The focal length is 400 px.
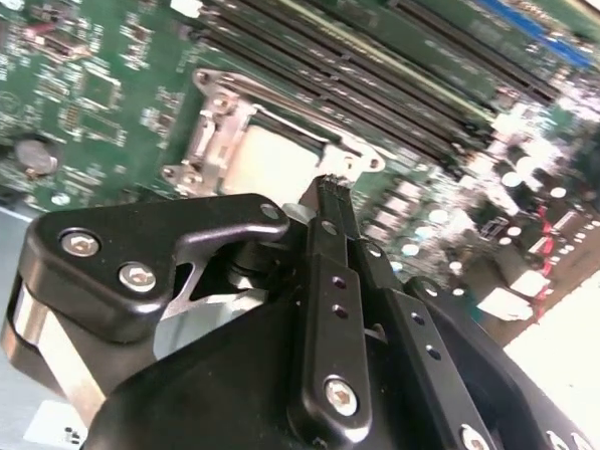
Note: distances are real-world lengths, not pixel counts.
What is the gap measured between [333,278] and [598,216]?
184mm

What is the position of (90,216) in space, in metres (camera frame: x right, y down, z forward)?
(-0.043, -0.002, 0.080)

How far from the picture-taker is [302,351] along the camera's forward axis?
0.238 feet

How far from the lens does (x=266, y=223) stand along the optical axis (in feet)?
0.363

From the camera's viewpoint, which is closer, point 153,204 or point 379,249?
point 153,204

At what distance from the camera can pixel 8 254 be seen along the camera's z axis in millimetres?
207

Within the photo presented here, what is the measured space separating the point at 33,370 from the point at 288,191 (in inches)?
5.80

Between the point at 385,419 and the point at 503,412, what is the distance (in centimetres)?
3.7

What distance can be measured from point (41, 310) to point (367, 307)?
0.074 m

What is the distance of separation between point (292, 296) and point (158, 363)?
0.039m

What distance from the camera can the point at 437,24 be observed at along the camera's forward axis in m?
0.164

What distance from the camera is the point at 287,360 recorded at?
0.250ft

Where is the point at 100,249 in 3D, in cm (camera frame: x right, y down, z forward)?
(-3.8, 0.5, 7.5)

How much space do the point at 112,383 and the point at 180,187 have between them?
0.161 meters

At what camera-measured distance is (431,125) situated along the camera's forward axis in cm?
19.3

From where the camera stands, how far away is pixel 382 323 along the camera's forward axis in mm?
97

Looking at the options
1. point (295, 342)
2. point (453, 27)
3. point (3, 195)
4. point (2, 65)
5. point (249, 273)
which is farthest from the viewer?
point (3, 195)

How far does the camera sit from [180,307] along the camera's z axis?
0.320 ft

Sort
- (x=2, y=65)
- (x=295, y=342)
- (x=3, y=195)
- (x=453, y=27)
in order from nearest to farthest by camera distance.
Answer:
1. (x=295, y=342)
2. (x=453, y=27)
3. (x=2, y=65)
4. (x=3, y=195)

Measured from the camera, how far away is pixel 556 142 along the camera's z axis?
0.655 ft

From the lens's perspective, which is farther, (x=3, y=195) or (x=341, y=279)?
(x=3, y=195)

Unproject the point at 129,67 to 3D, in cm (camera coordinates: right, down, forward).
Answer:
(-8.1, -7.5, 18.6)
